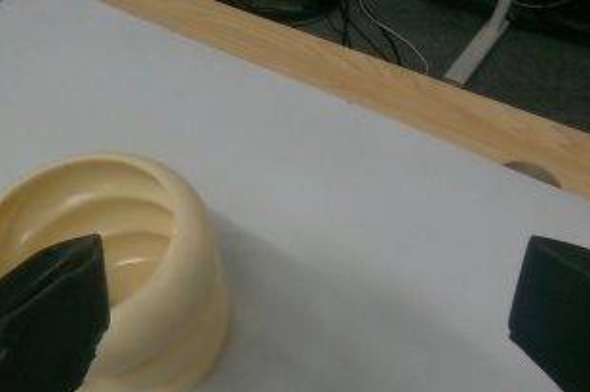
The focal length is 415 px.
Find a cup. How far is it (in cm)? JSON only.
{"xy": [178, 257], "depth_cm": 15.4}
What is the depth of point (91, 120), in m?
0.341
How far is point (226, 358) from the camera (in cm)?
23.0
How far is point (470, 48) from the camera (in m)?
1.372
